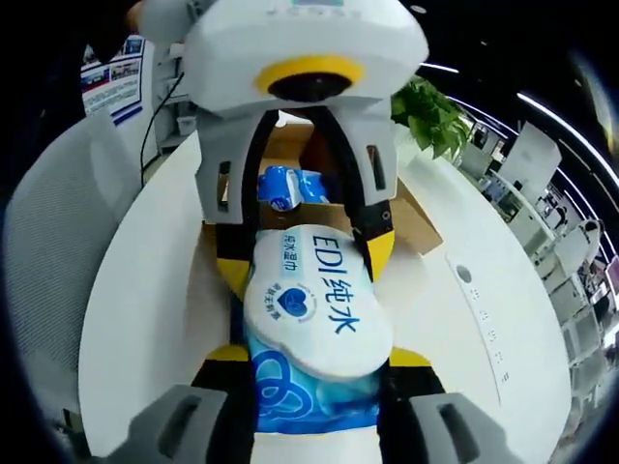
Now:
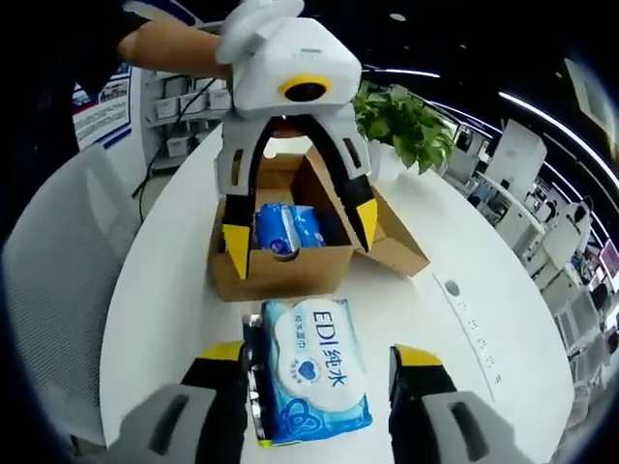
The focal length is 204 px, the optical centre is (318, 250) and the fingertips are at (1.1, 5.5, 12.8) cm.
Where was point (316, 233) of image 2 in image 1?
[322, 196]
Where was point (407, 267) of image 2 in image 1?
[420, 243]
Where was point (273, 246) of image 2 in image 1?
[273, 203]
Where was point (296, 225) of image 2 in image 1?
[301, 187]
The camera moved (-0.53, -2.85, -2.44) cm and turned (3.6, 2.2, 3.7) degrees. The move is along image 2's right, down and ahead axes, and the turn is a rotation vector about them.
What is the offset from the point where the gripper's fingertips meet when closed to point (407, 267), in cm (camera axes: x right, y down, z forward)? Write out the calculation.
Match in image 1: (420, 243)
Lens distortion: too large to triangulate
Estimated depth ≈ 28.0 cm
Right of the camera ≈ 13.1 cm
Down from the camera ≈ 2.5 cm
Offset = (right, down, depth) - fingertips = (13.1, 2.5, 28.0) - (1.1, 5.5, 12.8) = (12.0, -3.0, 15.2) cm
Is that point where the fingertips would close? no
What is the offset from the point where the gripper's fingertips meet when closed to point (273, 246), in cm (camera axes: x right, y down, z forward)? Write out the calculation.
Match in image 1: (273, 203)
Lens distortion: small
Corrected for the turn = (273, 203) rotated by (-3.6, -2.2, -3.7) degrees = (263, 219)
Parallax in y = 219 - 246 = -27 px
Pixels from centre = 219 - 250 = -31 px
Depth = (focal length * move down - pixels from centre * move ahead) / parallax = (204 * (-2.85) - (-31) * (-2.44)) / (-27) = (-581.4 - 75.64) / (-27) = -657.04 / (-27) = 24.3 cm
Right of the camera = (x - centre x) * depth / focal length = (273 - 318) * 24.3 / 204 = -5.4 cm
Down from the camera = (y - centre y) * depth / focal length = (246 - 250) * 24.3 / 204 = -0.5 cm
Offset = (right, down, depth) - fingertips = (-5.4, -0.5, 24.3) - (1.1, 5.5, 12.8) = (-6.5, -6.0, 11.5) cm
Is that point where the fingertips would close? no
